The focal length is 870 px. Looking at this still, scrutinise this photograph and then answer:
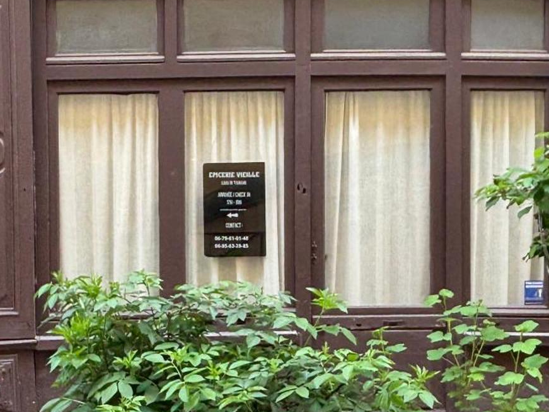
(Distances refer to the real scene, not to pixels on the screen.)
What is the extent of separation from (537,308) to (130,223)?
10.3ft

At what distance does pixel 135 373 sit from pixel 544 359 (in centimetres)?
193

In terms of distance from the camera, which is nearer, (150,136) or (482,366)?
(482,366)

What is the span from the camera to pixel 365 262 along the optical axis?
6.72m

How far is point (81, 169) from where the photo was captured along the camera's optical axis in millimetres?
6412

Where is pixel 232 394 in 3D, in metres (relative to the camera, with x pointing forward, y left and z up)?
(3.56, 0.18, -0.77)

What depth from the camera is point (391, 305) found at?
6.71m

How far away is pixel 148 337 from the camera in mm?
3830

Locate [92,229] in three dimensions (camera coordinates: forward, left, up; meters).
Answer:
(6.44, 1.36, -0.18)

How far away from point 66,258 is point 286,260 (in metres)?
1.65

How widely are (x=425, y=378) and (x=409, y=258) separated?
2.85 metres

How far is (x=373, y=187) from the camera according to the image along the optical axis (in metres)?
6.76

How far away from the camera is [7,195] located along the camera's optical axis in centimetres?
611

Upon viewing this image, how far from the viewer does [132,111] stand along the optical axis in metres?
6.47

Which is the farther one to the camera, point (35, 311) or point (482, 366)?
point (35, 311)

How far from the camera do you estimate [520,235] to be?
6892mm

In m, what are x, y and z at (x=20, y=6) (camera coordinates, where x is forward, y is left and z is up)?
(6.11, 1.80, 1.41)

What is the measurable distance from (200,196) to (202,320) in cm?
267

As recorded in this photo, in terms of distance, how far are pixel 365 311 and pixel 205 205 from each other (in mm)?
1433

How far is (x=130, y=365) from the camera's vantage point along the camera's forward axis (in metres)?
3.71
